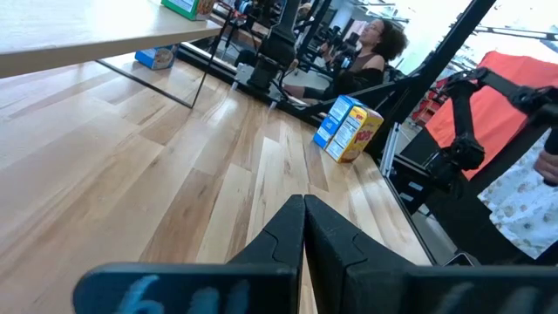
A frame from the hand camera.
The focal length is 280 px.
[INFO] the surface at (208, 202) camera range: 12.9 inches.
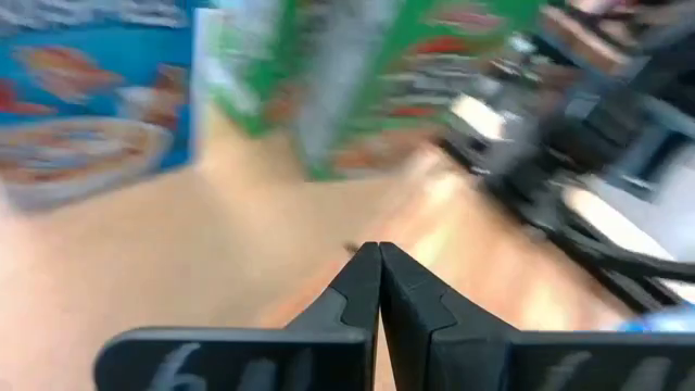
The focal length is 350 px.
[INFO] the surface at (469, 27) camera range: 5.4 inches.
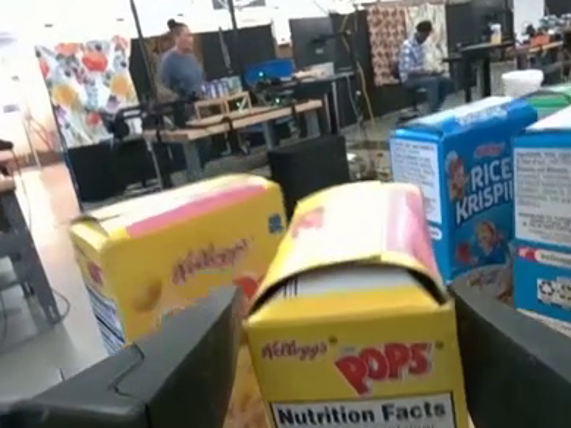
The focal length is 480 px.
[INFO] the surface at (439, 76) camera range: 195.1 inches.
